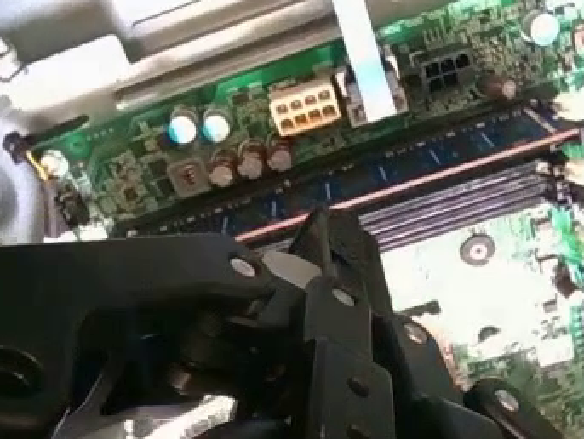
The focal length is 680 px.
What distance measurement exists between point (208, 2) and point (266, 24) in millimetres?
19

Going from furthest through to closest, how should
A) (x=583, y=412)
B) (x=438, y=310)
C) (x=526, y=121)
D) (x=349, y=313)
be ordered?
(x=583, y=412), (x=438, y=310), (x=526, y=121), (x=349, y=313)

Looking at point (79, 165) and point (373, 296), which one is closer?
point (373, 296)

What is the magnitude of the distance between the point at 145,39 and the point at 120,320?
14.0 cm

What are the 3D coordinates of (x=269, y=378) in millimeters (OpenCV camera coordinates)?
(-4, 26, 107)

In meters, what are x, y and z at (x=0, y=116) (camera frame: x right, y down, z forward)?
(-0.083, -0.029, 0.197)

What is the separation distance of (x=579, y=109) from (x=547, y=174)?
0.084 ft

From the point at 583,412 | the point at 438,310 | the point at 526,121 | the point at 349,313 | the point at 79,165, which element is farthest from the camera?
the point at 583,412

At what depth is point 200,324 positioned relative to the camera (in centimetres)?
10.6

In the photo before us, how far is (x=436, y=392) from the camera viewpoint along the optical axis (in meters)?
0.105

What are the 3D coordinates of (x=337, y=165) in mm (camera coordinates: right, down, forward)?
(14, -16, 201)

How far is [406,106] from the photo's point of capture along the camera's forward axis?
19.7cm

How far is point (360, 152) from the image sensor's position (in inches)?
8.04

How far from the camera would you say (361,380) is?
91 mm

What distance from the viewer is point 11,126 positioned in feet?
0.704

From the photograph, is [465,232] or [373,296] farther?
[465,232]

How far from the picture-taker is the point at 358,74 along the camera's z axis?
18.2 centimetres

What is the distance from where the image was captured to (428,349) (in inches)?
4.70

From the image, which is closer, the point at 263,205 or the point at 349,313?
the point at 349,313

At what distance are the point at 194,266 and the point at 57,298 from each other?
0.086 ft

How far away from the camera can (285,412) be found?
0.090m

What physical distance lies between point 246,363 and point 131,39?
0.135m
